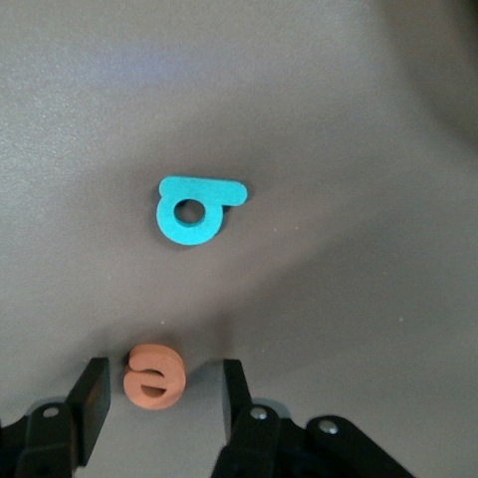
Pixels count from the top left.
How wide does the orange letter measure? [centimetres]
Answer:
About 2.4 centimeters.
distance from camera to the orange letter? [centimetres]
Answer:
About 15.5 centimeters.
